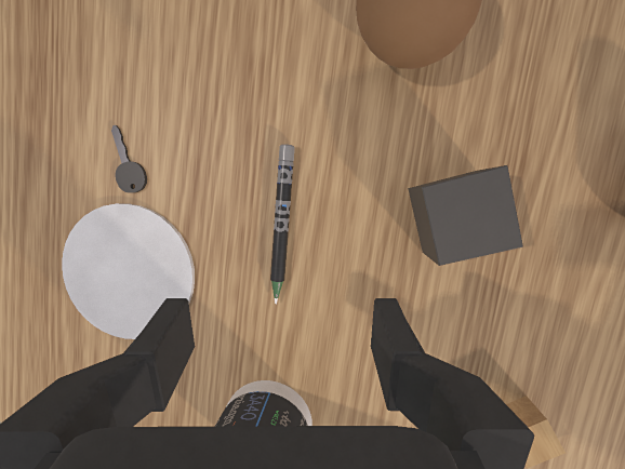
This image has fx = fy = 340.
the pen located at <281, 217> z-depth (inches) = 9
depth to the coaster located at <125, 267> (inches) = 10
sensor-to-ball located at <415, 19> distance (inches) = 7
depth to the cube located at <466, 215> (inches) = 7
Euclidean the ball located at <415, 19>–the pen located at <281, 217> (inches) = 5
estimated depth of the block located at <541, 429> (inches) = 9
